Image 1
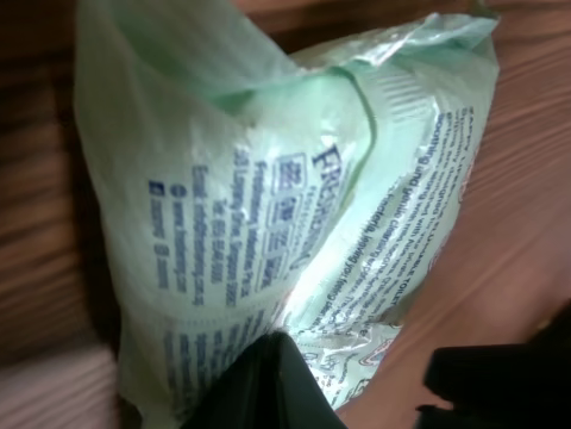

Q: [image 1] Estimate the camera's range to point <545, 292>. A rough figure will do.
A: Maybe 35 cm.
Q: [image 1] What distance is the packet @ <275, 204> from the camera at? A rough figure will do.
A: The depth is 6 cm.
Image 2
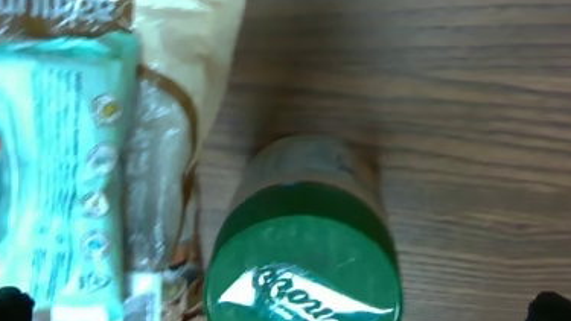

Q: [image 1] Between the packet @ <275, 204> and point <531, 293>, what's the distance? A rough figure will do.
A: I'd say 33 cm.
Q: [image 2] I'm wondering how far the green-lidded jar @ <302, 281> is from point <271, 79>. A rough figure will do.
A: The distance is about 10 cm.
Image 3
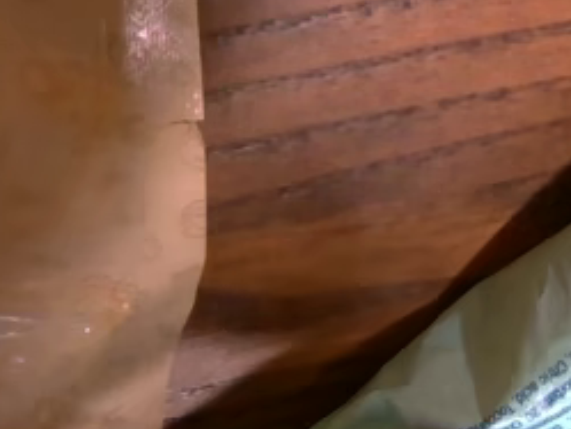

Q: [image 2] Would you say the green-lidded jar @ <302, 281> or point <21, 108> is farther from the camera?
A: point <21, 108>
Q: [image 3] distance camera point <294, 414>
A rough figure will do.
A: Close to 11 cm.
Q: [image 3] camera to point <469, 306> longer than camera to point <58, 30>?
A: yes
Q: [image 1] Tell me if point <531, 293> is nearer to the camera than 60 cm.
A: yes
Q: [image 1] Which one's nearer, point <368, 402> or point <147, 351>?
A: It's point <147, 351>.
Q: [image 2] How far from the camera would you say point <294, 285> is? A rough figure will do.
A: Point <294, 285> sits about 16 cm away.
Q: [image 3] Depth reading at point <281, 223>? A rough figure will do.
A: 10 cm.
